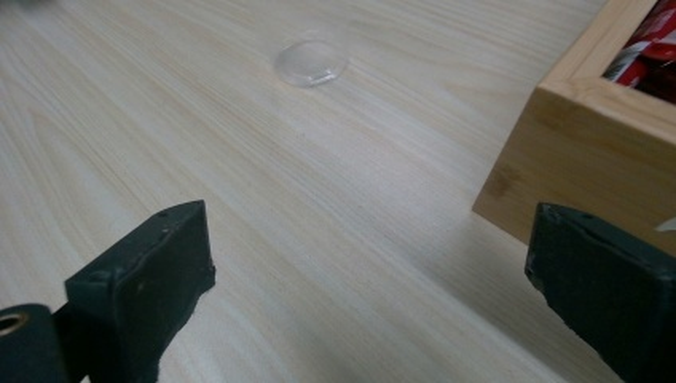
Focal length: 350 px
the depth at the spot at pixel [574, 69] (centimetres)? About 9.8 centimetres
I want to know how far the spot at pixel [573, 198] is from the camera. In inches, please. About 4.6 inches
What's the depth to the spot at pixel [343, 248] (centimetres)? About 15.6 centimetres
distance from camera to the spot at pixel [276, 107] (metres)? About 0.205 metres
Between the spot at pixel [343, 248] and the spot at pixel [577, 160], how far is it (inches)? About 3.7 inches
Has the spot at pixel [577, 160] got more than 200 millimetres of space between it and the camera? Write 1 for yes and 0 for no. 0
